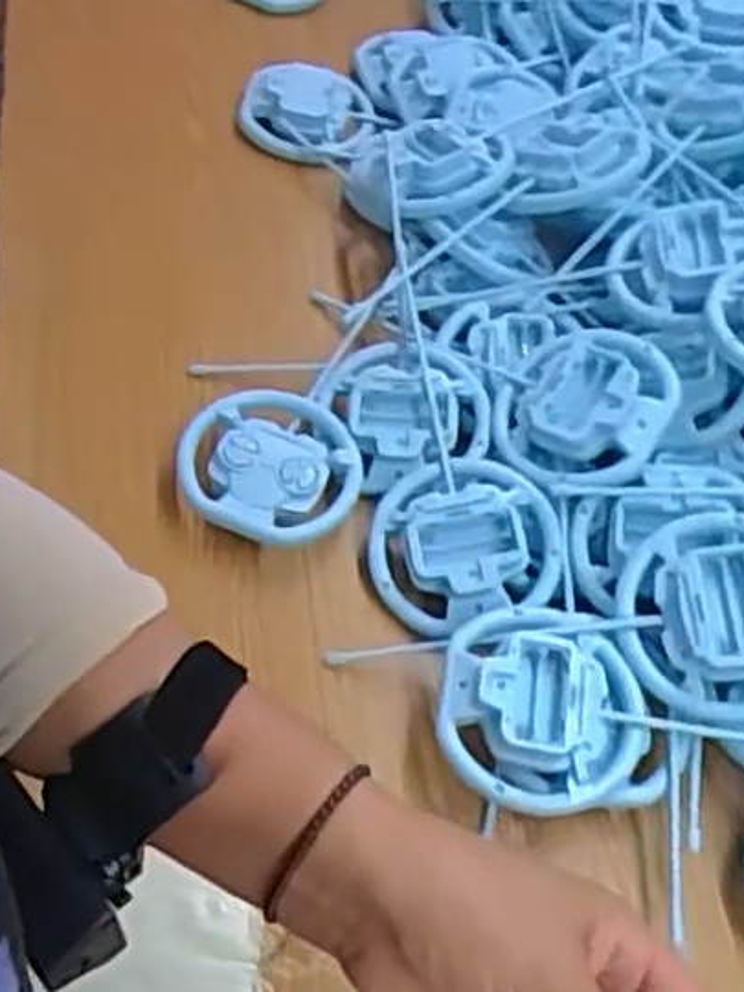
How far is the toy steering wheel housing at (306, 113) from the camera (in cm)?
92.2
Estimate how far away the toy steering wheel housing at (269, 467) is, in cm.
69.4
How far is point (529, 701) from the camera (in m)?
0.571
